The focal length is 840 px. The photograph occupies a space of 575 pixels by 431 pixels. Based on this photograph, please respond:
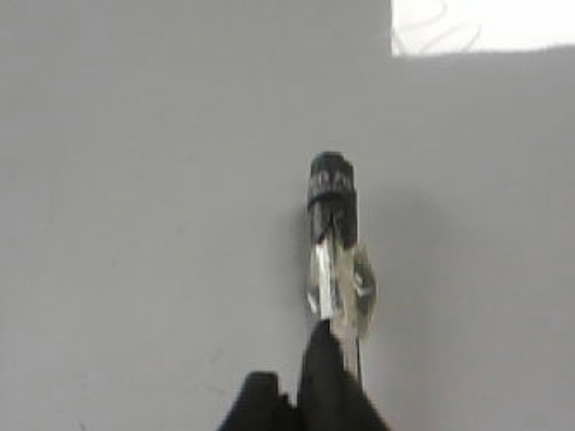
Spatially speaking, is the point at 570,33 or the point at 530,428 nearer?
the point at 530,428

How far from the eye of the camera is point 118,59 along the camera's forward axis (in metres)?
0.421

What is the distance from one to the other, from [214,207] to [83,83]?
93 mm

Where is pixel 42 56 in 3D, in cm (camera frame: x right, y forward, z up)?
(-12.1, 42.4, 7.9)

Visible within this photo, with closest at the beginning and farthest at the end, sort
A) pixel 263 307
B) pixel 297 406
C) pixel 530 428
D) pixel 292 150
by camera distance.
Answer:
pixel 297 406 → pixel 530 428 → pixel 263 307 → pixel 292 150

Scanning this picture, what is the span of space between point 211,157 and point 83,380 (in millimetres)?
117

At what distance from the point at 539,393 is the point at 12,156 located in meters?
0.263

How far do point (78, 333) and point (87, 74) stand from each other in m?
0.129

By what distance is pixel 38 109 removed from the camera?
0.414m

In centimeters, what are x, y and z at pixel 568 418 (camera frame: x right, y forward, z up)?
(11.8, 35.3, -8.5)

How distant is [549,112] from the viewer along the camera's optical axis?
0.403 meters

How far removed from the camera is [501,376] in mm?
360

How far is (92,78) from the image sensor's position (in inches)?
16.48

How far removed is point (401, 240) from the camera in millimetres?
384

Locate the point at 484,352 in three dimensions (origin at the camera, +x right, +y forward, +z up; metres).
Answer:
(0.085, 0.364, -0.059)

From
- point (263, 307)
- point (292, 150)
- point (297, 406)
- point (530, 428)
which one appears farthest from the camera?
point (292, 150)

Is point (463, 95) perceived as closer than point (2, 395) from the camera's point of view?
No

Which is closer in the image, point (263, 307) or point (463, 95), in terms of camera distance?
point (263, 307)

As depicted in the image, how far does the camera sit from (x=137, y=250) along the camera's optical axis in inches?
15.25

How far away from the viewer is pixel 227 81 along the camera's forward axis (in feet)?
1.362

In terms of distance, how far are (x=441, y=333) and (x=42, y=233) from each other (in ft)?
0.612

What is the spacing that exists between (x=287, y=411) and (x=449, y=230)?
280 mm

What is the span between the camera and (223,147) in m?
0.404
